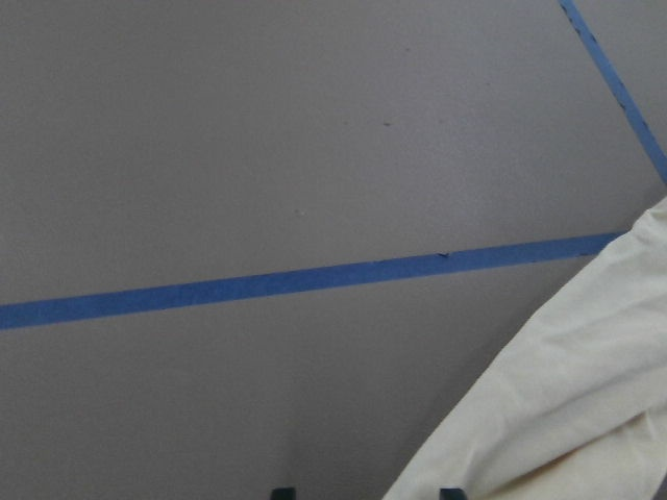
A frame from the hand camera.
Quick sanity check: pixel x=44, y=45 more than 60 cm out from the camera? No.
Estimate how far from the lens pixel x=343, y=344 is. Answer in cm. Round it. Pixel x=343, y=344 lies at roughly 19 cm from the camera.
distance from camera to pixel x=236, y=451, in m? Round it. The distance from the camera to pixel x=236, y=451 is 0.17 m.
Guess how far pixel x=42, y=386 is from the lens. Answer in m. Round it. The distance from the camera to pixel x=42, y=386 is 0.17 m.
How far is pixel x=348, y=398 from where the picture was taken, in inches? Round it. Pixel x=348, y=398 lies at roughly 7 in from the camera.
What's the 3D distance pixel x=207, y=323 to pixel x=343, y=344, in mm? Taking depth into account, pixel x=207, y=323 and pixel x=343, y=344 are 54 mm apart.
